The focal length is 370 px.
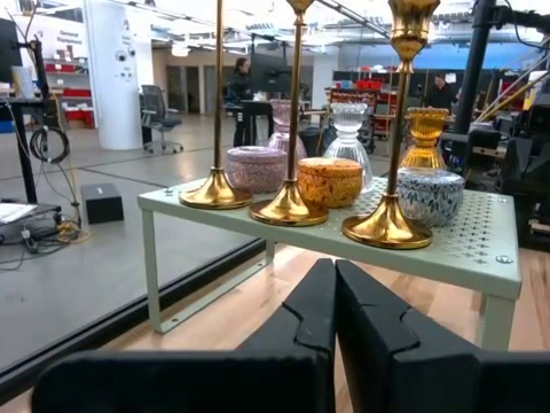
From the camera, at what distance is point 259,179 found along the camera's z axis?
379 mm

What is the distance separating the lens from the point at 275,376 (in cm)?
3.6

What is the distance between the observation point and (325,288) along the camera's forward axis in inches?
3.33

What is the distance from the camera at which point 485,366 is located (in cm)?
3.4

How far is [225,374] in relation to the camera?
0.036 m

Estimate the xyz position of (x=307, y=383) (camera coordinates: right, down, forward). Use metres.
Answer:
(0.003, 0.017, 0.036)

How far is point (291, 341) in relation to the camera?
62 mm

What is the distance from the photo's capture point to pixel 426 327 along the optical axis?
6.5 centimetres

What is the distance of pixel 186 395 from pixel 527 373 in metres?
0.033

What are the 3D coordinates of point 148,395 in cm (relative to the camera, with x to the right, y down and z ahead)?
(-1.2, 1.9, 3.7)

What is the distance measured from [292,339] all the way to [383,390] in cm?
1.8

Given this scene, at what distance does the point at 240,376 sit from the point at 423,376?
1.01 inches

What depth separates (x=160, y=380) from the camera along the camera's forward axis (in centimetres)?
3.7

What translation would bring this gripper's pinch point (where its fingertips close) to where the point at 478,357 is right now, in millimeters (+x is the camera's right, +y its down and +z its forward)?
(2, -5, -74)

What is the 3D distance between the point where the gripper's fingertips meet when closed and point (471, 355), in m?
0.072

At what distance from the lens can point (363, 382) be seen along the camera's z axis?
0.241ft

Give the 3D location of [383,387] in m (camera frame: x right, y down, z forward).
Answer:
(0.019, 0.031, 0.062)
